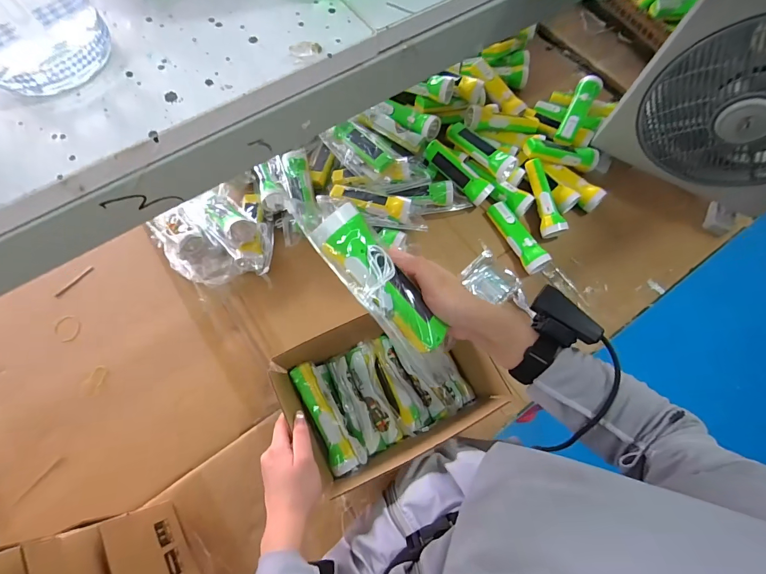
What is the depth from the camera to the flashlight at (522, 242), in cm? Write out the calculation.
Edges: (494, 203), (541, 269)
Actual span parallel to the image plane ≈ 17.2 cm
Span in the image = √((541 − 494)² + (269 − 203)²) = 81 px
Focal length ≈ 360 px
Depth = focal length × actual span ÷ span in the image = 360 × 17.2 ÷ 81 = 76.4 cm
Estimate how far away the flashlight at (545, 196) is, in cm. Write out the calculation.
Edges: (536, 158), (555, 237)
Actual span parallel to the image plane ≈ 17.1 cm
Span in the image = √((555 − 536)² + (237 − 158)²) = 81 px
Depth = focal length × actual span ÷ span in the image = 360 × 17.1 ÷ 81 = 76.0 cm
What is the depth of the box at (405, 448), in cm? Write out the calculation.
Edges: (319, 468), (500, 372)
Actual span parallel to the image plane ≈ 31.4 cm
Span in the image = √((500 − 319)² + (468 − 372)²) = 205 px
Depth = focal length × actual span ÷ span in the image = 360 × 31.4 ÷ 205 = 55.1 cm
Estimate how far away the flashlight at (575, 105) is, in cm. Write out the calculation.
Edges: (595, 75), (564, 143)
Actual span parallel to the image plane ≈ 17.1 cm
Span in the image = √((595 − 564)² + (143 − 75)²) = 75 px
Depth = focal length × actual span ÷ span in the image = 360 × 17.1 ÷ 75 = 82.1 cm
